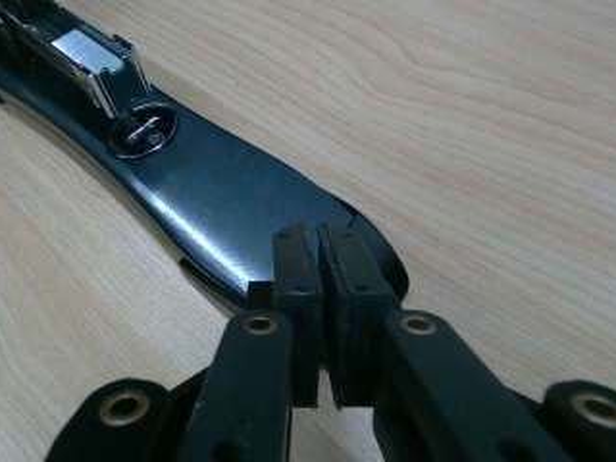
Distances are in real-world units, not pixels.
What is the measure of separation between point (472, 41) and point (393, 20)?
0.04 metres

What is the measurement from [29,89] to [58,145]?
2.5 centimetres

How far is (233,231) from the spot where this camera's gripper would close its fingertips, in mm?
32

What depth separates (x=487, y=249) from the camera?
14.7 cm

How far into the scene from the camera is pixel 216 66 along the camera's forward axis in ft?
0.64

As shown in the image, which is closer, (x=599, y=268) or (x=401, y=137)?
(x=599, y=268)

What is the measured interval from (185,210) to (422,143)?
9.6 cm

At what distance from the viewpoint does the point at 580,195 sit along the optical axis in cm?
15.8

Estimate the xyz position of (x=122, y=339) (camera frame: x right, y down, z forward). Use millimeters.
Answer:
(-60, 35, 130)

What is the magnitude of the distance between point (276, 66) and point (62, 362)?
0.15 metres

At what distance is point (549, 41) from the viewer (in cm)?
20.1

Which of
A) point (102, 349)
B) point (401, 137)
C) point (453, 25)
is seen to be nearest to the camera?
point (102, 349)

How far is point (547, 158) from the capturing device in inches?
6.54

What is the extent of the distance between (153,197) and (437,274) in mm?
99

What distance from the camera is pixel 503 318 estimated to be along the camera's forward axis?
134 mm

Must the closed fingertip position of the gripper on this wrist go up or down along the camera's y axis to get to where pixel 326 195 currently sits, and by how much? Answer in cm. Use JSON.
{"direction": "up", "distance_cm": 1.8}

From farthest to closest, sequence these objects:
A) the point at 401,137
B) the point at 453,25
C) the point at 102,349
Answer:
1. the point at 453,25
2. the point at 401,137
3. the point at 102,349

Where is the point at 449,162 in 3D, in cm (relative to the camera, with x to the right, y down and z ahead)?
(5.4, -2.6, 16.5)

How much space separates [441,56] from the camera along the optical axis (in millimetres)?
197

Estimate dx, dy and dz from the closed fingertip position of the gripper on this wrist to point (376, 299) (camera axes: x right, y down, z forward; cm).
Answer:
(1.1, 0.5, -4.4)

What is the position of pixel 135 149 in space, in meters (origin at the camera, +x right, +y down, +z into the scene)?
(-0.063, -0.030, 0.148)

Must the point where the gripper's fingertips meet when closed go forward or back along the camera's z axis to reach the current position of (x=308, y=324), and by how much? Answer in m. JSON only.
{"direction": "back", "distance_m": 0.042}

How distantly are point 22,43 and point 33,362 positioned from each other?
4.88 inches

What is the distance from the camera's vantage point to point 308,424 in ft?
0.39

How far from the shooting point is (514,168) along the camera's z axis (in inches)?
6.45

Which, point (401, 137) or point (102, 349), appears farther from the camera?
point (401, 137)
